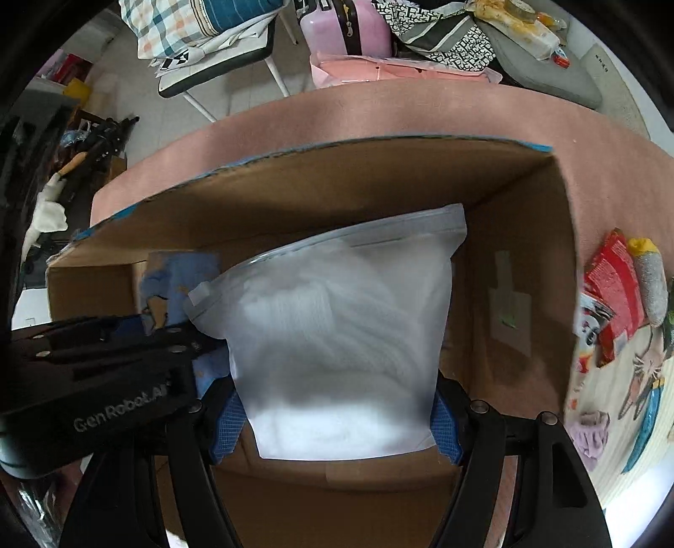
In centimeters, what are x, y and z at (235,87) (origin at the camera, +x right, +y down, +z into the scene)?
(-47.7, -96.0, 91.3)

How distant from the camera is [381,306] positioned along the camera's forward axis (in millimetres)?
95

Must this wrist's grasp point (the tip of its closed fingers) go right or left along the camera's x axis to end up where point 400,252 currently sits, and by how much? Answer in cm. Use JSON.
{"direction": "right", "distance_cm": 2.4}

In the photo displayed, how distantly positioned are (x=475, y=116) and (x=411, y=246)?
0.505ft

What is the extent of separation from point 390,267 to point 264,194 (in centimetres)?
5.9

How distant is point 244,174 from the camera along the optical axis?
0.078 metres

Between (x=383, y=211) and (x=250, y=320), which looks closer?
(x=250, y=320)

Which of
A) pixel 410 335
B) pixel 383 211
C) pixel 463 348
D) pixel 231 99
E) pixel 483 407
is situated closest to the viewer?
pixel 483 407

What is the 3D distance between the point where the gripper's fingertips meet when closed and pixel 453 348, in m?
0.091

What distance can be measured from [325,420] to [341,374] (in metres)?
0.024

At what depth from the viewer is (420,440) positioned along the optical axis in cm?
10.2

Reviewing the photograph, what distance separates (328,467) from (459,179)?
0.237 metres

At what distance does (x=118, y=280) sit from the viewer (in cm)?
20.0

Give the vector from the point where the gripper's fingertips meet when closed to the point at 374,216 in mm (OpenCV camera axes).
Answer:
(23, -78, 19)

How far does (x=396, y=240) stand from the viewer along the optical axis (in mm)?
99

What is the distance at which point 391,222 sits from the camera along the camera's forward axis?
9.8 cm

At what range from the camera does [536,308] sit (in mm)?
84

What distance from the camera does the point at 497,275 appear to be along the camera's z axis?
4.72 inches

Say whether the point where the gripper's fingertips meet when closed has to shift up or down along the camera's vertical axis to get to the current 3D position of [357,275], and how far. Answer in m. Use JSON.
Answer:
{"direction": "up", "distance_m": 0.040}

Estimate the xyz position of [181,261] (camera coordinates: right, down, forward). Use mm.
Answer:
(-93, -15, 138)

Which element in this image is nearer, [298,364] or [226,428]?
[226,428]

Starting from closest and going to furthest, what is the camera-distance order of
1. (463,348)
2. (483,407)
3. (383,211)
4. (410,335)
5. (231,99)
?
(483,407), (410,335), (383,211), (463,348), (231,99)

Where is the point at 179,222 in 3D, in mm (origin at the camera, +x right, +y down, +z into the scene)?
(-81, -33, 116)

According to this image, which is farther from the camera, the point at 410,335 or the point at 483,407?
the point at 410,335

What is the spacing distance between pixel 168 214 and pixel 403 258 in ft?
0.351

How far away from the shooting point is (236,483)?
199 millimetres

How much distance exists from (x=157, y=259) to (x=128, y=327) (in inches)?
1.87
